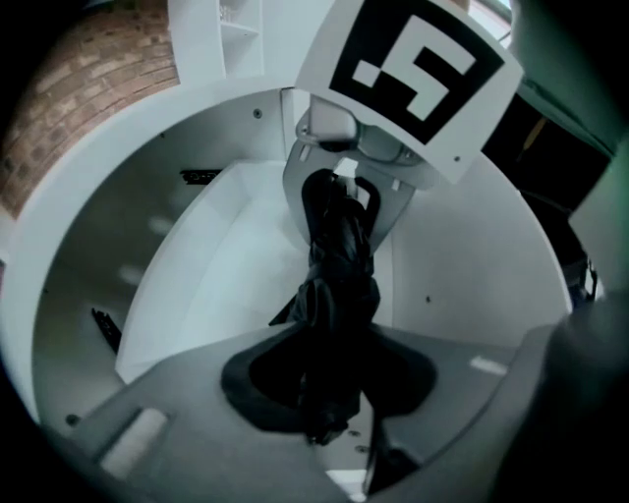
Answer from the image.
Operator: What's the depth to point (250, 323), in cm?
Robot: It's about 17.4 cm away.
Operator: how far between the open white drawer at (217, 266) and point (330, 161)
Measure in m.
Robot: Best guess: 0.225 m.
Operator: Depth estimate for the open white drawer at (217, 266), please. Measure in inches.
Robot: Looks like 8.3 in.
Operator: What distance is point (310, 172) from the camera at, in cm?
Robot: That's 10.5 cm.
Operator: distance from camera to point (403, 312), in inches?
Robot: Approximately 7.5 in.
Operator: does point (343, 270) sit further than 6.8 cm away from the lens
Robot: yes
